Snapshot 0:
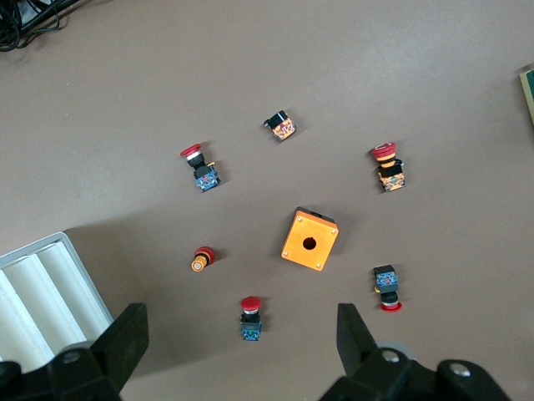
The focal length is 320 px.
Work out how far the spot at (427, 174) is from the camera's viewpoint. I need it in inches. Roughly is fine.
Approx. 21 inches
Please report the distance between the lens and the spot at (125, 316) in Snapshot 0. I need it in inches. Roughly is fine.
Approx. 5 inches
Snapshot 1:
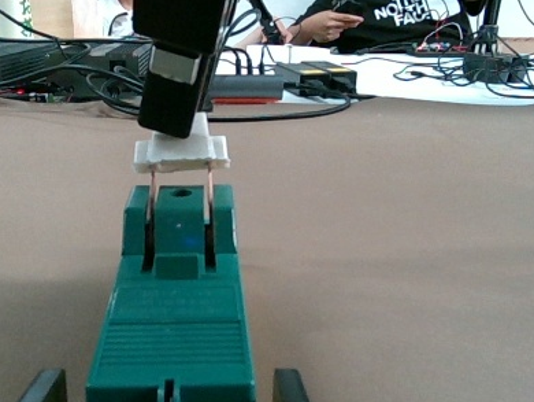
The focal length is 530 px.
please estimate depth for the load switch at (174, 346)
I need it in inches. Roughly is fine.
Approx. 6 inches
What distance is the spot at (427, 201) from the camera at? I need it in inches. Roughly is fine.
Approx. 14 inches
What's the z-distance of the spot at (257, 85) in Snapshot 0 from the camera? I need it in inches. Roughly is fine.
Approx. 21 inches
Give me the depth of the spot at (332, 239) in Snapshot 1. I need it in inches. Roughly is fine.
Approx. 11 inches
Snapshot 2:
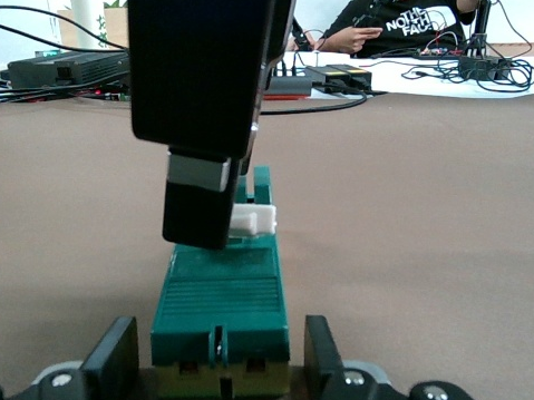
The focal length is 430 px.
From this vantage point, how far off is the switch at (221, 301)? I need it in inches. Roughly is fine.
Approx. 6 inches
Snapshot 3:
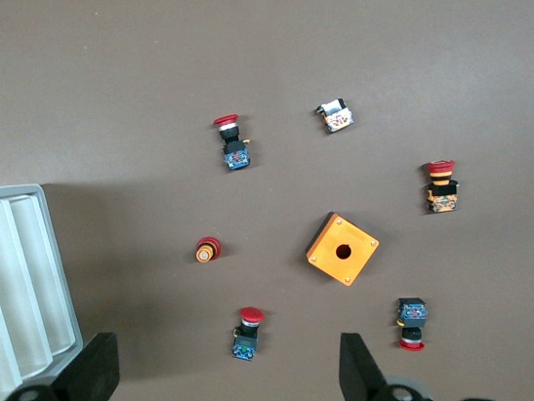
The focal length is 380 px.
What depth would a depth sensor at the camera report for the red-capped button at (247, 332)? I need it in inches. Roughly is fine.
Approx. 23 inches
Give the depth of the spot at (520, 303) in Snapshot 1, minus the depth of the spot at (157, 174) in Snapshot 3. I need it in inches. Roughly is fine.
-14 inches
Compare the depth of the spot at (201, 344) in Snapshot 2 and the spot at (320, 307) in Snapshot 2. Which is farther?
The spot at (320, 307) in Snapshot 2
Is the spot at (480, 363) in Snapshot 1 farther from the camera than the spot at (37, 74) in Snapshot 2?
No
